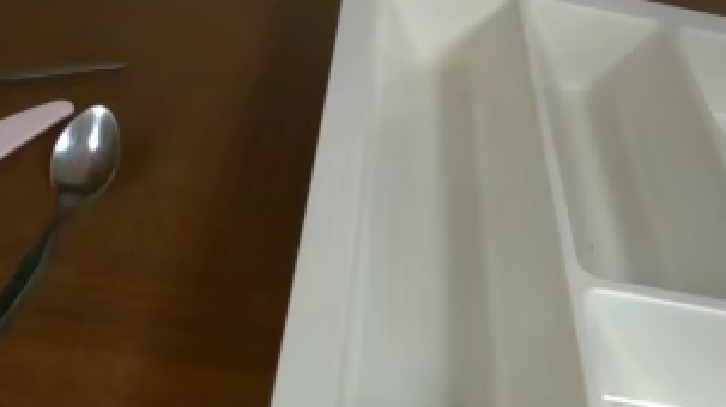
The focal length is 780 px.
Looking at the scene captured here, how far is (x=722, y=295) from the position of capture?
30.3 cm

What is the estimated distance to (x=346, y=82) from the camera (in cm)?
31.1

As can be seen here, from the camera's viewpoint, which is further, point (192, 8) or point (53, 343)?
point (192, 8)

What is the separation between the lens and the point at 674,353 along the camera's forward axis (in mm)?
275

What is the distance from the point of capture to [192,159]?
1.133 ft

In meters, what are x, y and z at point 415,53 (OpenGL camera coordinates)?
(0.029, 0.082, -0.424)

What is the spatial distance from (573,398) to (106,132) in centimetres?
21.1

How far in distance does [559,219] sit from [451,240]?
0.209 feet

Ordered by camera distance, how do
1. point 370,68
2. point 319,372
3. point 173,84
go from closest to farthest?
1. point 319,372
2. point 370,68
3. point 173,84

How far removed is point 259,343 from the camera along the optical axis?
0.928ft

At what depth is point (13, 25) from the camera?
0.391m

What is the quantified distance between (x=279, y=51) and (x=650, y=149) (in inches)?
7.81

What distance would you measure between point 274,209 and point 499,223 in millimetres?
96

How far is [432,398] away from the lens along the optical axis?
0.912 ft

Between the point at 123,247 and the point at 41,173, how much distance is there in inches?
2.12

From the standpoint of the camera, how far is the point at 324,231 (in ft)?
0.826

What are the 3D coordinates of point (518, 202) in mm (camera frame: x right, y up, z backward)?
(64, 1, -319)

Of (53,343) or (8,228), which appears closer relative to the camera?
(53,343)

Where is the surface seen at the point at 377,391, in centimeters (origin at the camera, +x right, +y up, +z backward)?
(0.5, -6.6, -27.5)

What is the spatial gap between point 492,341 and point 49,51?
0.255 metres

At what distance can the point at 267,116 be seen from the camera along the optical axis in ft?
1.232

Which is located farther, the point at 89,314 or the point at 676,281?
the point at 676,281

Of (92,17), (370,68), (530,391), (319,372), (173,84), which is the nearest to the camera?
(319,372)
